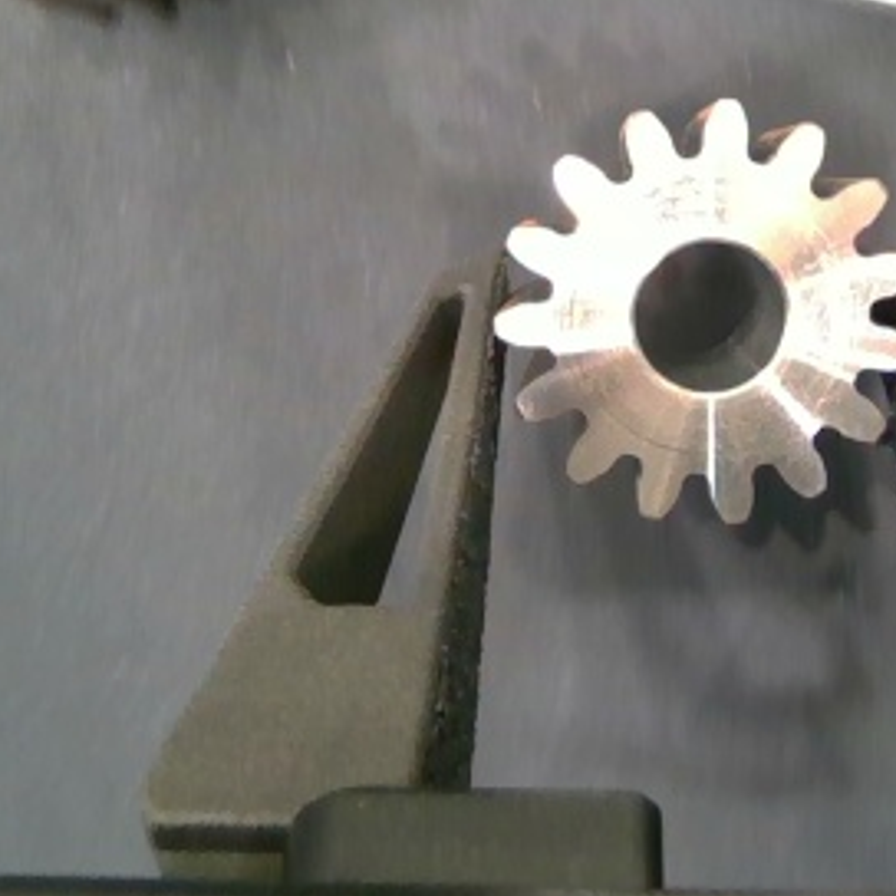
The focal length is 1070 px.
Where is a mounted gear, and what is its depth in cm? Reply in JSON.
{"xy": [713, 370], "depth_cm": 12.2}
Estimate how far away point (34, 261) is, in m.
0.147
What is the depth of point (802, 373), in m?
0.111
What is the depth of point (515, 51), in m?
0.144
